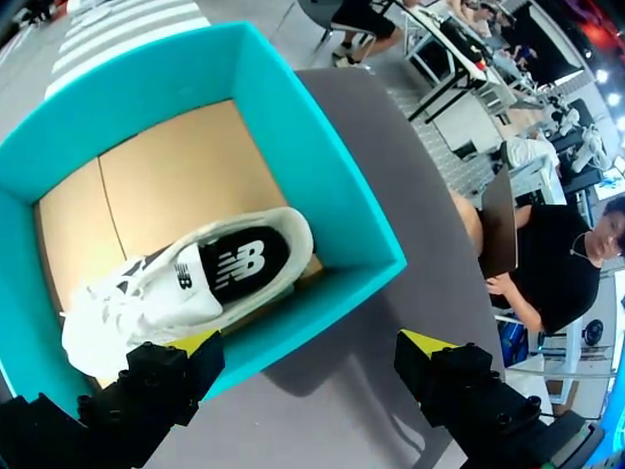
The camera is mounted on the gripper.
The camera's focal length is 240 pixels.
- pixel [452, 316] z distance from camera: 0.362 metres
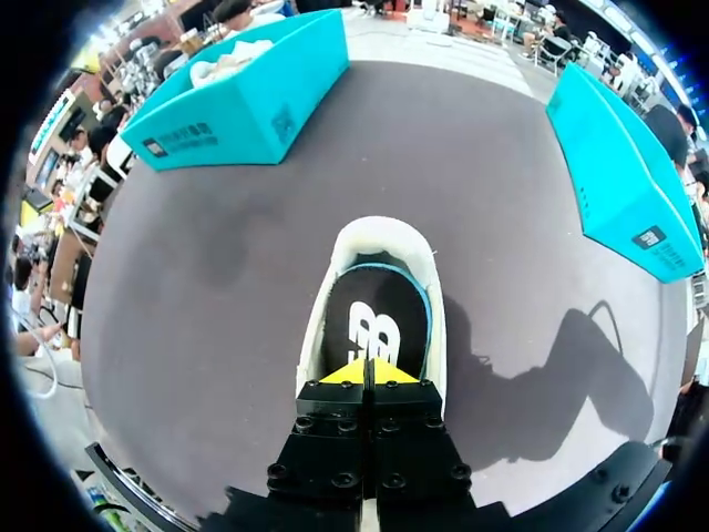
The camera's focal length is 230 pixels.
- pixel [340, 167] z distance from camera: 0.250 metres
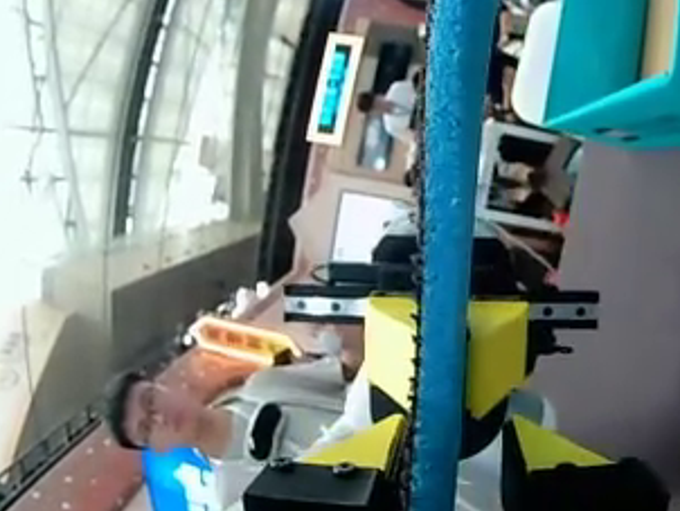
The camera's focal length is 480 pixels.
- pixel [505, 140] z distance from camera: 2.576 metres
